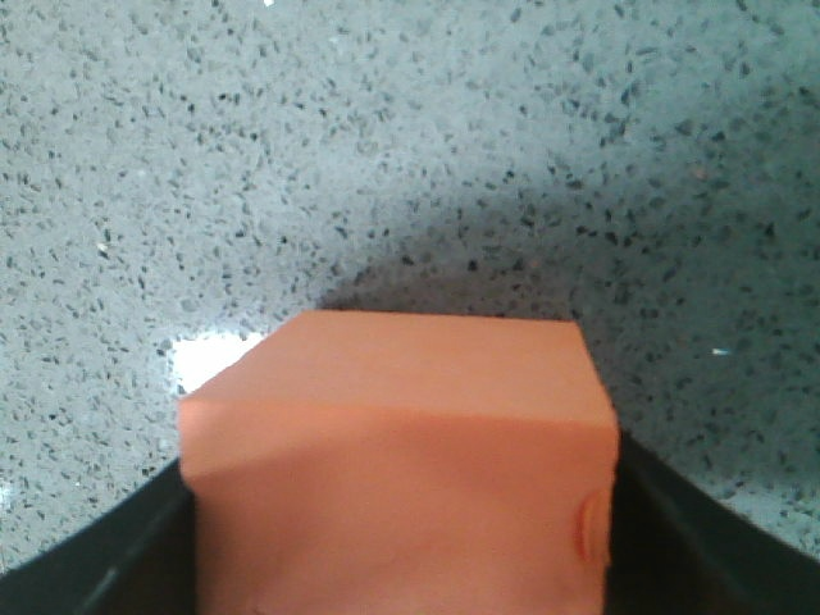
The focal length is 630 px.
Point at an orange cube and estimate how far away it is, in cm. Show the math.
Location: (386, 464)
Endpoints: (182, 463), (615, 463)
Apparent size = 615 - 182 = 433 px
Actual size ≈ 5.9 cm
Depth = focal length * actual size / apparent size = 630 * 5.9 / 433 = 8.6 cm
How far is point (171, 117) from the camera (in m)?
0.146
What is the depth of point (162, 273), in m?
0.154
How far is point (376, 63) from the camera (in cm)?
13.6
